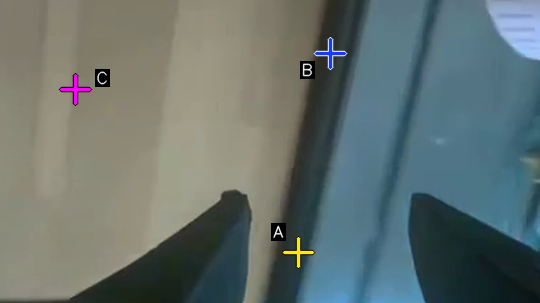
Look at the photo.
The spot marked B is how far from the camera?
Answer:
29.2 cm.
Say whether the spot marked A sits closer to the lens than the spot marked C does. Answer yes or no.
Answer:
No.
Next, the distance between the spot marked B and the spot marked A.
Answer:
14.4 cm.
